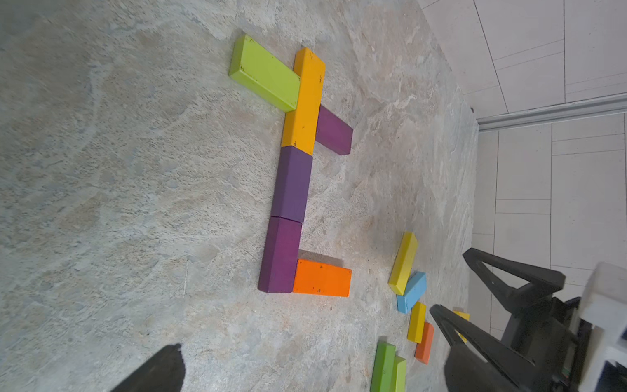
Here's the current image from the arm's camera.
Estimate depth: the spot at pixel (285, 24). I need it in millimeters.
approx. 255 mm
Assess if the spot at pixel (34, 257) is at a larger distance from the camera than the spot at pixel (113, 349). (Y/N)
N
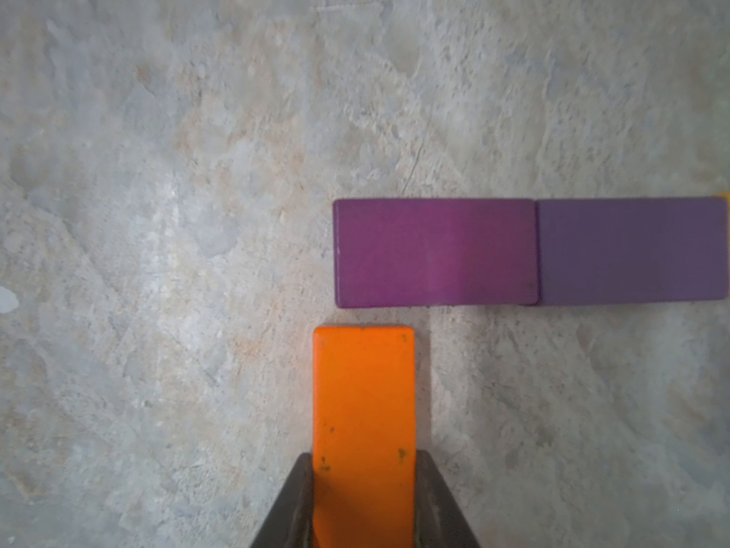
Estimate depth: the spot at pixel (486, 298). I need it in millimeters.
approx. 93 mm
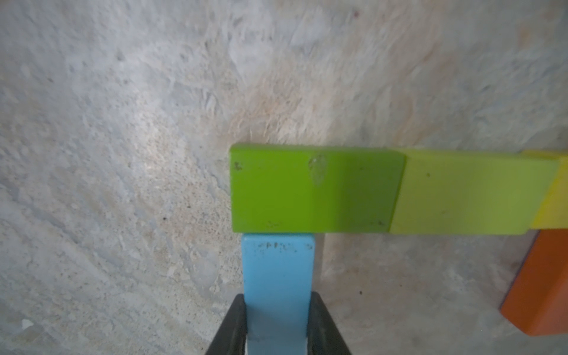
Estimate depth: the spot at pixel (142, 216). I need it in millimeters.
approx. 89 mm
